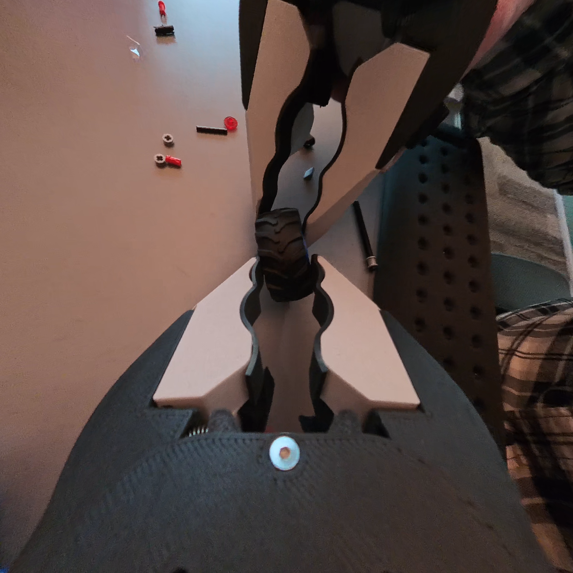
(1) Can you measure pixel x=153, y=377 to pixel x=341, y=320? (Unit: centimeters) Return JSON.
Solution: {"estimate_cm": 6.3}
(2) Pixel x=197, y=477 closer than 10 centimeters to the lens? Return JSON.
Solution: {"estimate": true}
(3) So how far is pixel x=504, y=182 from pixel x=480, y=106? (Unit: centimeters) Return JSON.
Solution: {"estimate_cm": 178.9}
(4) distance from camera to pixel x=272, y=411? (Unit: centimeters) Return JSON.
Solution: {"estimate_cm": 14.9}
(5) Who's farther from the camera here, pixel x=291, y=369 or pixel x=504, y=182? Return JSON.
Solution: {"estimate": "pixel x=504, y=182"}
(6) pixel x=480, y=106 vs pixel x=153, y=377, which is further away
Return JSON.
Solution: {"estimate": "pixel x=480, y=106"}
